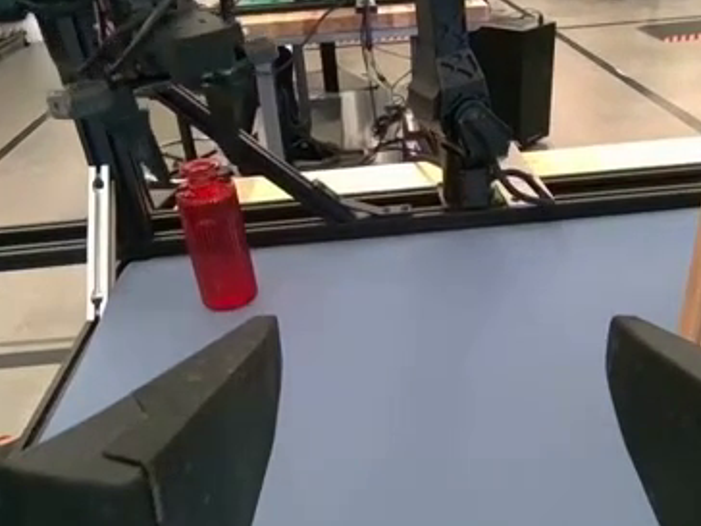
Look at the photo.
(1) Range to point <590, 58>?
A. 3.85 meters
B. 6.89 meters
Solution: A. 3.85 meters
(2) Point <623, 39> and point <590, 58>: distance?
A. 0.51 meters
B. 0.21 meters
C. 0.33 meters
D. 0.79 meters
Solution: A. 0.51 meters
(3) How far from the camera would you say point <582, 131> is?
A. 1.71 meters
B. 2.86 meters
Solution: B. 2.86 meters
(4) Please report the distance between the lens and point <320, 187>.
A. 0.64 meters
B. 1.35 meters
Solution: A. 0.64 meters
